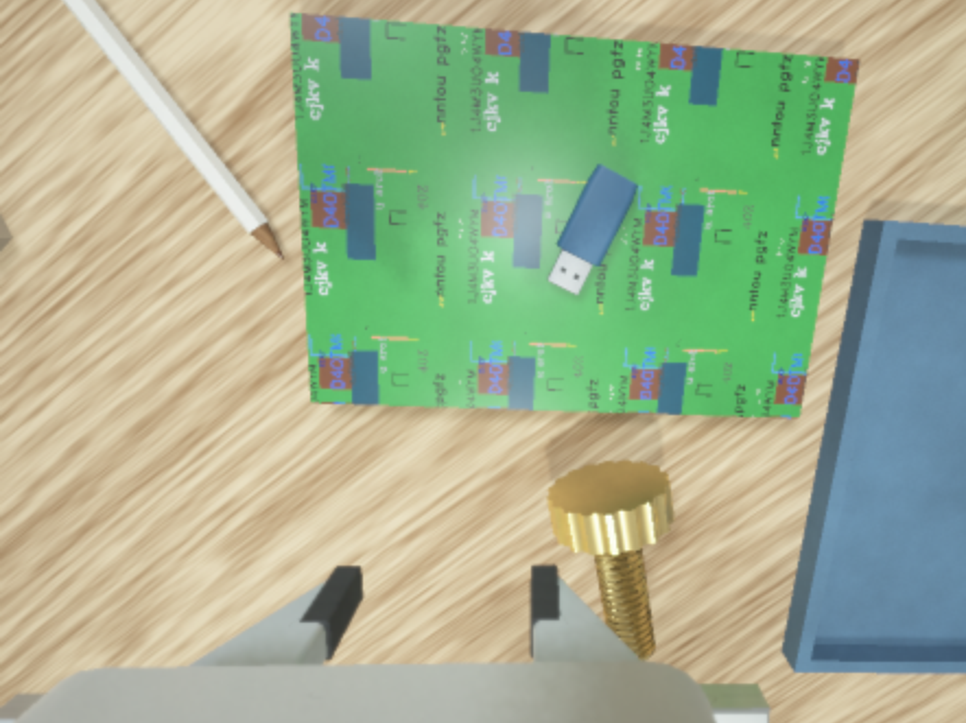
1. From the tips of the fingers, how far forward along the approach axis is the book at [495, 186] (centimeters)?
10.2
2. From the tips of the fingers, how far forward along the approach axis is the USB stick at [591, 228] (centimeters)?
9.6
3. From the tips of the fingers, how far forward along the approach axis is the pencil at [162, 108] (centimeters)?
10.4
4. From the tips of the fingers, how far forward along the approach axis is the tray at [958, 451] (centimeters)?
13.1
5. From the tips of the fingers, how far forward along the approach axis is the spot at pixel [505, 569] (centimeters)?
13.0
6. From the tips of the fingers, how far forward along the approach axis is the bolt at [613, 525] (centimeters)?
8.0
